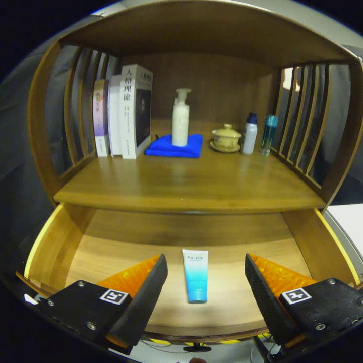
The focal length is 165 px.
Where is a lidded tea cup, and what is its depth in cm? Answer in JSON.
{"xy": [226, 137], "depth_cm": 41.5}
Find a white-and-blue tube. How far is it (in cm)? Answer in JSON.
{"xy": [195, 274], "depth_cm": 23.4}
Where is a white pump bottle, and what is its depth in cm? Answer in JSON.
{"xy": [180, 118], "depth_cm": 38.7}
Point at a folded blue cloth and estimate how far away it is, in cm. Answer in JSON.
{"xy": [173, 150], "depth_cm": 39.6}
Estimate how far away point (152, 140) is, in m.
0.503
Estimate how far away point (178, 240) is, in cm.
31.0
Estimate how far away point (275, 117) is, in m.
0.409
